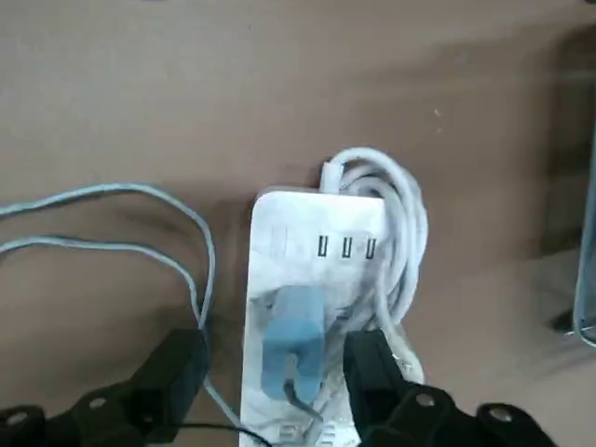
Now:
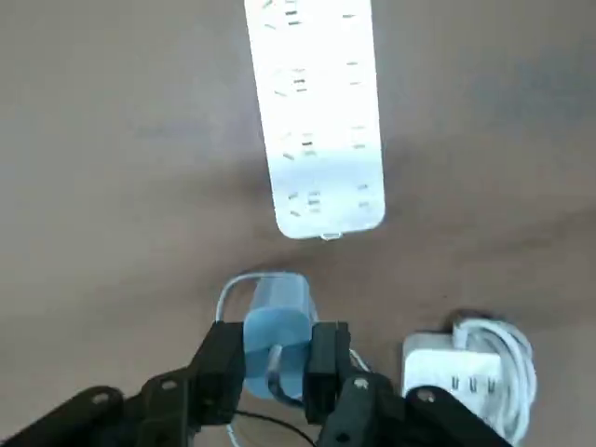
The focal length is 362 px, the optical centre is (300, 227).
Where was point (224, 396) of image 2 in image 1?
on the gripper
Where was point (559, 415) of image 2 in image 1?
[439, 318]
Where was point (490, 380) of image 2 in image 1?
[369, 241]
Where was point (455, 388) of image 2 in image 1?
[323, 255]
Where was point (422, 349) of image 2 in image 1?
[277, 193]
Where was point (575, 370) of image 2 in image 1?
[457, 258]
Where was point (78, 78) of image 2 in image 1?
out of view
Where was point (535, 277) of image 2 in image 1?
[422, 125]
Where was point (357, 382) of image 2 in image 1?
on the gripper
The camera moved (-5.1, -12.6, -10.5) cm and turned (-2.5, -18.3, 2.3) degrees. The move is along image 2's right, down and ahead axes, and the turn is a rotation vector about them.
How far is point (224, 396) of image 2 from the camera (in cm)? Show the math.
Match in image 1: it moves with the camera, so can't triangulate
Depth by eye ≈ 10.8 cm
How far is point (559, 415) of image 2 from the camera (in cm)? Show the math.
Match in image 1: (439, 318)
Lens distortion: small
With the camera's turn undone = (439, 318) rotated by (2.5, 18.3, -2.3) degrees = (598, 309)
Parallax in y = 309 - 415 = -106 px
Pixels from centre = 309 - 227 = 82 px
Depth = (focal length × move down - pixels from centre × move ahead) / parallax = (362 × (-12.6) - 82 × (-10.5)) / (-106) = (-4561.2 - (-861)) / (-106) = -3700.2 / (-106) = 34.9 cm
